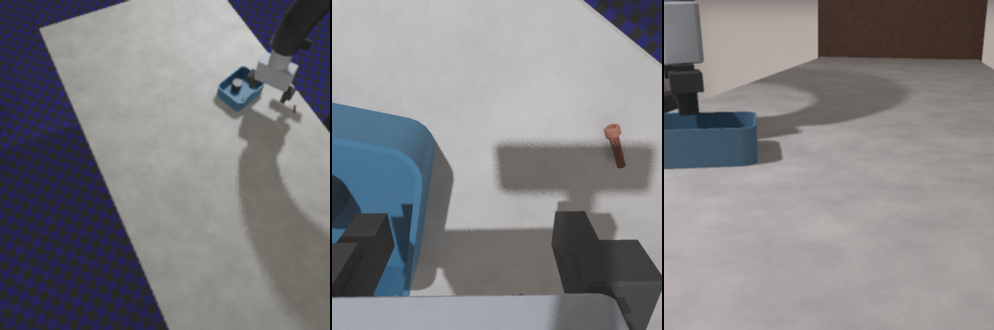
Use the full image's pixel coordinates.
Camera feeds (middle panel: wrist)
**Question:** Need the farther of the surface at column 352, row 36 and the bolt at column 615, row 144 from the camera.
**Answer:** the bolt at column 615, row 144

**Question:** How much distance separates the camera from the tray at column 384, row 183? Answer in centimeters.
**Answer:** 15.6cm

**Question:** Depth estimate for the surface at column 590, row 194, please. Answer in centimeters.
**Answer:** 17.1cm

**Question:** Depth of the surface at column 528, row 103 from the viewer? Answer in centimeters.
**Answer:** 14.1cm

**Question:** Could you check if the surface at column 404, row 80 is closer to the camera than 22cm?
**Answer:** yep

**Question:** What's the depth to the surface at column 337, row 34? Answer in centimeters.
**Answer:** 12.2cm

